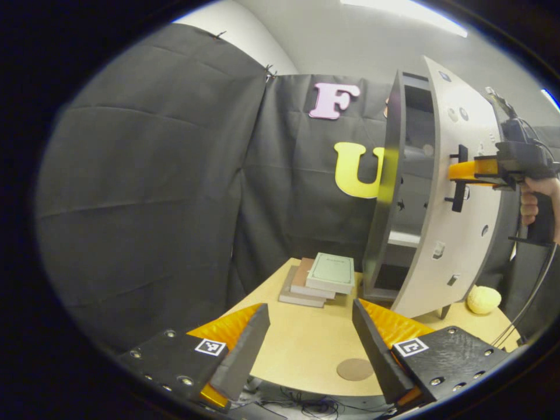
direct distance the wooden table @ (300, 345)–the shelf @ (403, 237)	50.1 centimetres.
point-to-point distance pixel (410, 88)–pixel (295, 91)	79.3 centimetres.
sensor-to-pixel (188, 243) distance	79.2 centimetres.
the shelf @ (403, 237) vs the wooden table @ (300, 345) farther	The shelf.
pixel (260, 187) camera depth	103.6 centimetres.
